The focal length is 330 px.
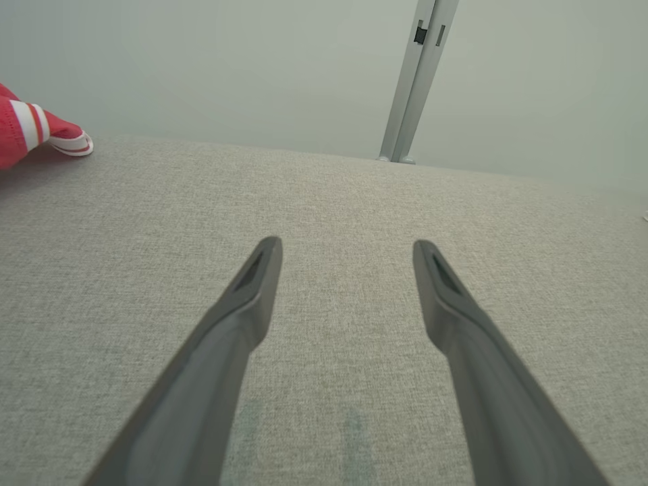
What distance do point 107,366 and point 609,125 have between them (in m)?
0.908

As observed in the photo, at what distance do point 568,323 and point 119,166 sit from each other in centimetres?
35.2

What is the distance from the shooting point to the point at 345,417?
0.147m

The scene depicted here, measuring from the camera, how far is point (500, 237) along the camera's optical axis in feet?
0.884

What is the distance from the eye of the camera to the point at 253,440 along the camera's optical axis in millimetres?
135

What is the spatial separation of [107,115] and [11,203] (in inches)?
13.83

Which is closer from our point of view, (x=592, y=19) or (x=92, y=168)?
(x=92, y=168)

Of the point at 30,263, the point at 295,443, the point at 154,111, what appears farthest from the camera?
the point at 154,111

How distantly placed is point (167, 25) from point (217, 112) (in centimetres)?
13.4

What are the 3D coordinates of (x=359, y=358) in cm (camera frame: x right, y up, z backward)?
(1.8, -5.9, -16.9)

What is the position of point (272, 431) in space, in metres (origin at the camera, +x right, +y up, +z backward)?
(-0.021, -0.078, -0.138)

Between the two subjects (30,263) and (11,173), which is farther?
(11,173)

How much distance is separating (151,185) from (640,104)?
0.890 m

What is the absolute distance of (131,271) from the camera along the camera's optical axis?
187mm

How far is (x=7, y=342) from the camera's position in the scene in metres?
0.147

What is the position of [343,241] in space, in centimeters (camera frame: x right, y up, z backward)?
(1.5, 0.1, -23.8)

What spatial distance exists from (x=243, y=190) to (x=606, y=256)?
320 millimetres

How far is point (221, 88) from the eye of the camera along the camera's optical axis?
51.2 centimetres

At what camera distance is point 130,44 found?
17.46 inches

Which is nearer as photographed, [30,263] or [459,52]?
[30,263]

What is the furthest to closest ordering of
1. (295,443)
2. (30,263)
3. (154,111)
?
(154,111)
(30,263)
(295,443)

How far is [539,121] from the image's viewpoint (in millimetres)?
642

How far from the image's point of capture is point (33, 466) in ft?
0.383
